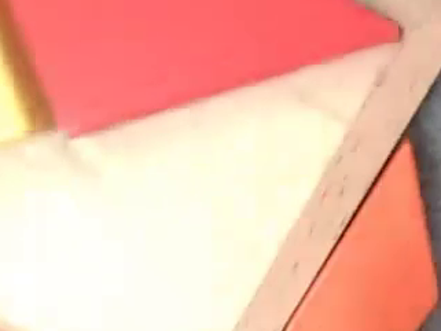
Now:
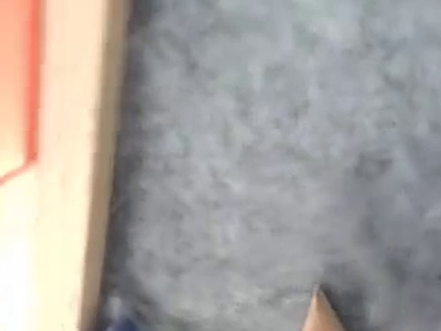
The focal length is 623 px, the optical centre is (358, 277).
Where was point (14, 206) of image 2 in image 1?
[233, 270]
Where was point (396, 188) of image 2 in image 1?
out of view
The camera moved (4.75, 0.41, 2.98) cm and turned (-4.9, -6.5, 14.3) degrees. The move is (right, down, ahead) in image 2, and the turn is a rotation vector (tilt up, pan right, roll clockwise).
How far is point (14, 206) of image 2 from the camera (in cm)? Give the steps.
Same point in image 1: (233, 270)
Lens distortion: small
Corrected for the turn = (233, 270) rotated by (4.9, 6.5, -14.3) degrees = (300, 240)
Parallax in x = 300 − 14 = 286 px
Pixels from centre = 300 − 358 = -58 px
Depth = (focal length × move right − pixels from centre × move ahead) / parallax = (623 × 4.75 − (-58) × 2.98) / 286 = (2959.25 − (-172.84)) / 286 = 3132.09 / 286 = 11.0 cm
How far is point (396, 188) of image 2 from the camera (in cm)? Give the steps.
Same point in image 1: out of view, so can't triangulate
Depth ≈ 11.0 cm
